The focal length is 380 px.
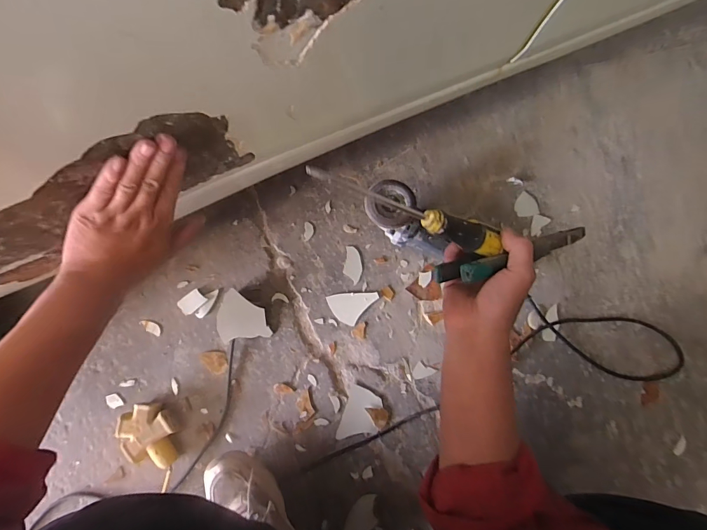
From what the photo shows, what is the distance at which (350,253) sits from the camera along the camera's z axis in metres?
0.748

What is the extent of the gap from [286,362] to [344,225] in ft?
0.938

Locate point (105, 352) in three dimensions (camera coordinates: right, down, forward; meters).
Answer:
(-0.462, 0.163, 0.709)

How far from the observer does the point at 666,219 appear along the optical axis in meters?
0.754

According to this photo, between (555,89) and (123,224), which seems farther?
(555,89)

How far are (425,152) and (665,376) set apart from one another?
61.7 cm

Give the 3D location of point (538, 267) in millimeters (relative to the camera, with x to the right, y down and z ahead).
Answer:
(363, 4, 747)

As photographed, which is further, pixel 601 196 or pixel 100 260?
pixel 601 196

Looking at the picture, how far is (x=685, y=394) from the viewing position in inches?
27.20

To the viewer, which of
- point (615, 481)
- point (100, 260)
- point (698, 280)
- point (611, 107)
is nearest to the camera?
point (100, 260)

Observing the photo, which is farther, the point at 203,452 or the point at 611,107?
the point at 611,107

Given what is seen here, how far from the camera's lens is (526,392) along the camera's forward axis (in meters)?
0.690

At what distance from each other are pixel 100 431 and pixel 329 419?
1.336 ft

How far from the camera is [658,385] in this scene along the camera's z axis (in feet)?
2.282

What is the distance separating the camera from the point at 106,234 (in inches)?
14.12

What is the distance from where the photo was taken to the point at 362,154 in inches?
31.47

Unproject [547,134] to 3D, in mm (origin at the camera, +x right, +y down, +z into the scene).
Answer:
(409, -276, 804)

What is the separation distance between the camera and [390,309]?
724 mm

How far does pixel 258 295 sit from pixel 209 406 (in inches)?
8.44

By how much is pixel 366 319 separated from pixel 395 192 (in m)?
0.242

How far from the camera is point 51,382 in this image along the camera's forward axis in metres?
0.303

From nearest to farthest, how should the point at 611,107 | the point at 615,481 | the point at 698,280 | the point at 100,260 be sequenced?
the point at 100,260 < the point at 615,481 < the point at 698,280 < the point at 611,107

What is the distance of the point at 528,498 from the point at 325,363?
0.426 metres
